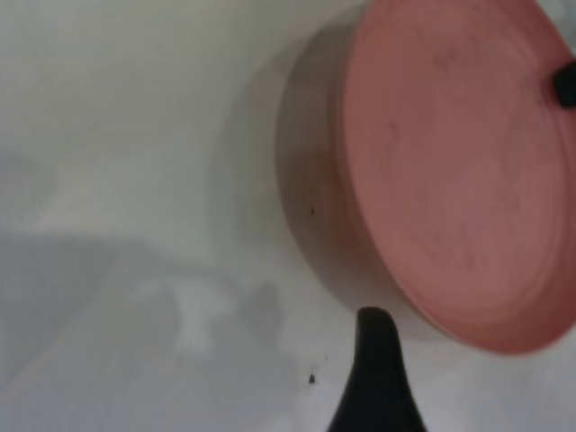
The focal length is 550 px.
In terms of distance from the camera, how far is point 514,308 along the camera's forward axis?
1.002ft

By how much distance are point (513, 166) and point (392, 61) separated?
99 mm

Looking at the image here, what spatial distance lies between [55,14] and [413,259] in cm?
20.3

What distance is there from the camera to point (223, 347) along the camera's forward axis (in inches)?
10.11

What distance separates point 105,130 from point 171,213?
0.151 ft

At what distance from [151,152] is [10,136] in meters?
0.06

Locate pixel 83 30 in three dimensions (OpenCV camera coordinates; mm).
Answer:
(-93, -85, 245)

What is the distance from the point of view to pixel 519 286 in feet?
1.03

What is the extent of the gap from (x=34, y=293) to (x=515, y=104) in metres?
0.28

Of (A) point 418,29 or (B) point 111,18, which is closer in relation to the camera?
(B) point 111,18

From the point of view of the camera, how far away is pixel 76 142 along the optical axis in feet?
0.78

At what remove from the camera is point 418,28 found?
1.001 ft

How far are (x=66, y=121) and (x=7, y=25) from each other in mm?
45

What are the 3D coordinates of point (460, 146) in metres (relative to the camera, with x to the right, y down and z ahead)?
(0.094, -0.043, 0.314)

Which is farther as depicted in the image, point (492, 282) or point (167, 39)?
point (492, 282)

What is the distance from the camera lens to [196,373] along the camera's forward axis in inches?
9.85

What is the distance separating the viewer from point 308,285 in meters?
0.28

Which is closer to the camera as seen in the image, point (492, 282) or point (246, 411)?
point (246, 411)

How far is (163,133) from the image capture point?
25.4cm

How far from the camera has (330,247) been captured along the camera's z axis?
0.940 feet

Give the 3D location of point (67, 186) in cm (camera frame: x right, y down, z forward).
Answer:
(-9.6, -1.5, 23.5)
